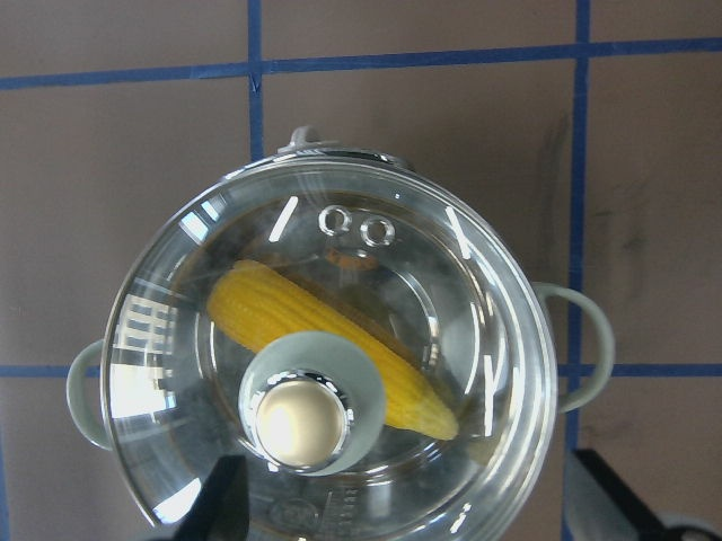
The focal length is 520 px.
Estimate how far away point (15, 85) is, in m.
0.42
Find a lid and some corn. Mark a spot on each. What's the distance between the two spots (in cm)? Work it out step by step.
Lid: at (397, 422), depth ≈ 32.8 cm
Corn: at (256, 307), depth ≈ 32.3 cm
Offset across the image ≈ 11.4 cm
Depth offset = 32.8 - 32.3 = 0.5 cm
Total distance = √(offset across the image² + depth offset²) = √(11.4² + 0.5²) = 11.4 cm
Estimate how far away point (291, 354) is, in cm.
23.3
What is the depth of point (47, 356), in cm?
43.9
